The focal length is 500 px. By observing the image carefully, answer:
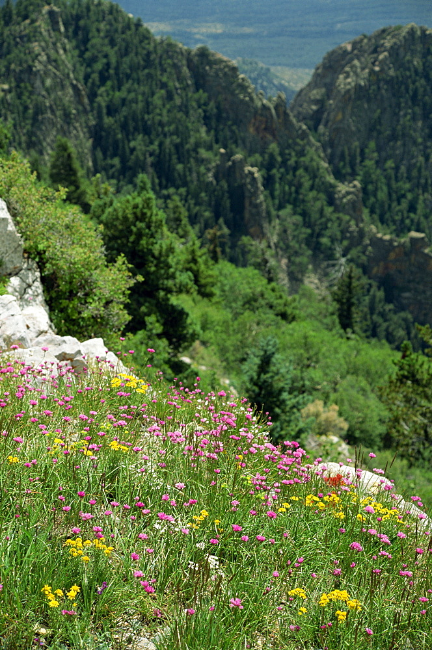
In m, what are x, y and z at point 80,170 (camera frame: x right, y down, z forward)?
(-18.54, -21.12, 68.69)

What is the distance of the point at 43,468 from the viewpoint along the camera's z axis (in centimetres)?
428

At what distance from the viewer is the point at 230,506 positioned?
4.28 meters

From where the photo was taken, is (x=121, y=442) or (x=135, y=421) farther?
(x=135, y=421)

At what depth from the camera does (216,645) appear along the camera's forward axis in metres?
3.13

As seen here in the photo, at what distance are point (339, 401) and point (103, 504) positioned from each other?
107 feet

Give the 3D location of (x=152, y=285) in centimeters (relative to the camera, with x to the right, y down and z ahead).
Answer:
(-288, -182, 2281)

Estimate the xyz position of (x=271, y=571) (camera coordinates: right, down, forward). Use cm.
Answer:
(44, 193, 393)

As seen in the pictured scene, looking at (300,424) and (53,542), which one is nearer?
(53,542)

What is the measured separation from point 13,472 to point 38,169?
70671 mm

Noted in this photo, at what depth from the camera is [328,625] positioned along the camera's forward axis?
135 inches

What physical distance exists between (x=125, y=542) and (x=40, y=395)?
2.21 meters

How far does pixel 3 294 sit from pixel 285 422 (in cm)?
1204

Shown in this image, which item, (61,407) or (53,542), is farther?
(61,407)

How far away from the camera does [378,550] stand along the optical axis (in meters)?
4.38

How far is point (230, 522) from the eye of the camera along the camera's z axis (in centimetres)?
419

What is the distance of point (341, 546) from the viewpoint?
169 inches

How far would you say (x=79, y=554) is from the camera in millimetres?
3371

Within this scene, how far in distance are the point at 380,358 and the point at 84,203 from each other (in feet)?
131

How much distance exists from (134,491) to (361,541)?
2.03m

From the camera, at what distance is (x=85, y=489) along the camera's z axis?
4.19 meters

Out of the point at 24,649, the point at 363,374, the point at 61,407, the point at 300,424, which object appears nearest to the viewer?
the point at 24,649

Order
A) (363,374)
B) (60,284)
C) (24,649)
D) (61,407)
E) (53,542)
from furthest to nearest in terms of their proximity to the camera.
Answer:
(363,374) > (60,284) > (61,407) > (53,542) > (24,649)
